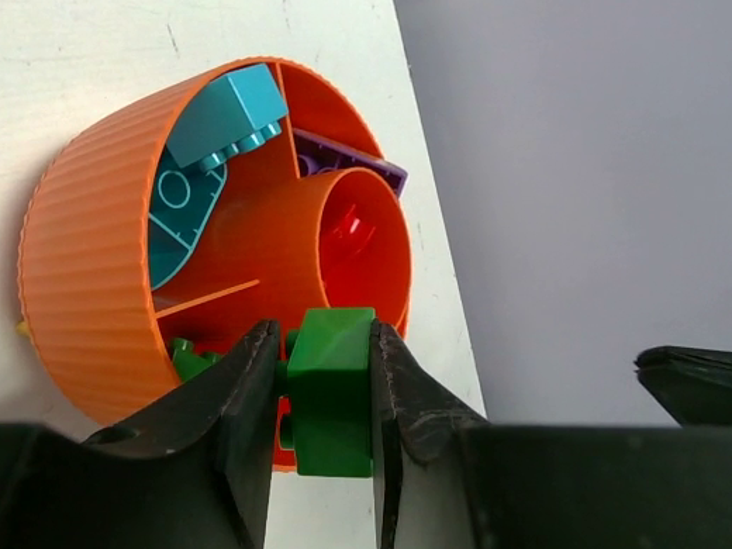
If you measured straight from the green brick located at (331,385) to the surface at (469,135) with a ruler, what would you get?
0.473m
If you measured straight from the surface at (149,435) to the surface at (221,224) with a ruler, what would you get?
0.130m
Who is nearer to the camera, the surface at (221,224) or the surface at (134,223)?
the surface at (134,223)
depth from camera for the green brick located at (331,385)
0.125m
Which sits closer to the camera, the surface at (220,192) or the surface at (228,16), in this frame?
the surface at (220,192)
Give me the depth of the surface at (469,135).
0.554m
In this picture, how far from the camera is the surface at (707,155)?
0.474m
